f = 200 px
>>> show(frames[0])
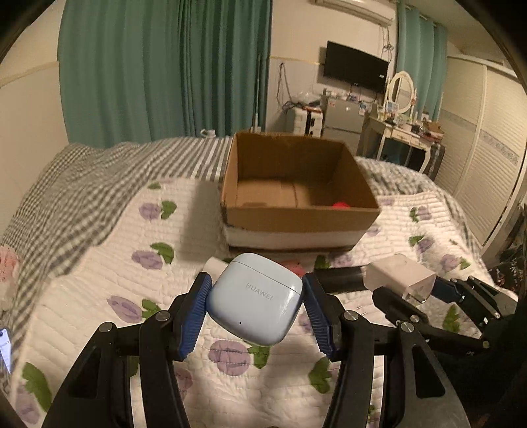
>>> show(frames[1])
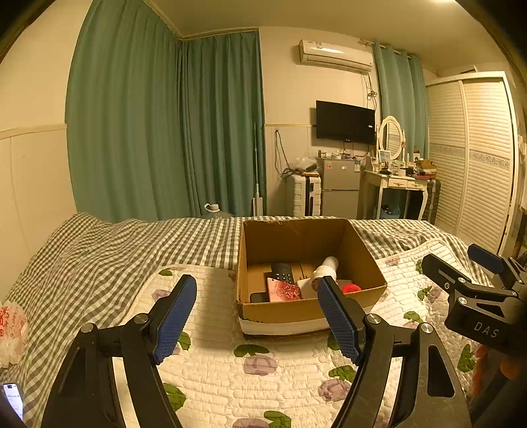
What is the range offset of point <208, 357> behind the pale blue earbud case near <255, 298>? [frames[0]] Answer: 9 cm
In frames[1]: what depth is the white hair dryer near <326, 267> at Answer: 34 cm
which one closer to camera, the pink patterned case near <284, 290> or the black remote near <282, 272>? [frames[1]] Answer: the pink patterned case
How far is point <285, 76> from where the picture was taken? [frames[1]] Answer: 179 cm
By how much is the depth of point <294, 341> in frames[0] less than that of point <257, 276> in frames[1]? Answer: 19 cm
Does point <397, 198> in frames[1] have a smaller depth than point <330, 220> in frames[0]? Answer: no
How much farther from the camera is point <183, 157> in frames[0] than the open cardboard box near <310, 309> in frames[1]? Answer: 23 cm
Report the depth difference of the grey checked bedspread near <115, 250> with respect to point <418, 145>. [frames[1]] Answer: -139 cm
